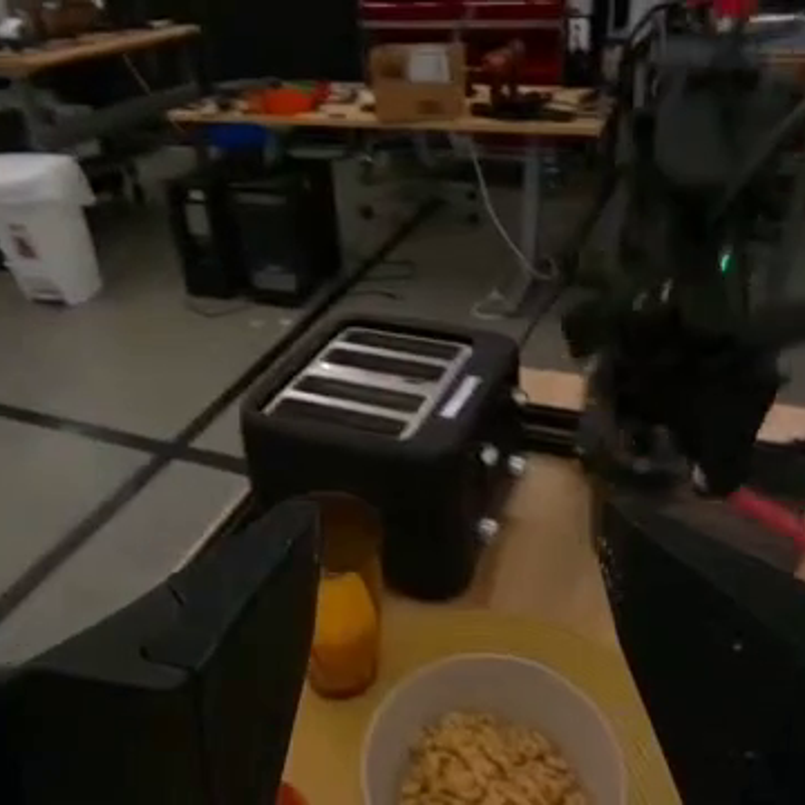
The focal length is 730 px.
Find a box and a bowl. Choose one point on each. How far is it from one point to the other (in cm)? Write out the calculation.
Box: pixel (417, 70), depth: about 283.0 cm
Bowl: pixel (506, 685), depth: about 53.6 cm
Gap across the image: about 153.2 cm
Depth gap = 283.0 - 53.6 = 229.4 cm
Total distance = sqrt(gap across the image^2 + depth gap^2) = sqrt(153.2^2 + 229.4^2) = 275.9 cm
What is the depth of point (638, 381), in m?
0.440
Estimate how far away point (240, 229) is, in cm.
325.0
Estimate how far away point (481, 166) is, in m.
3.826
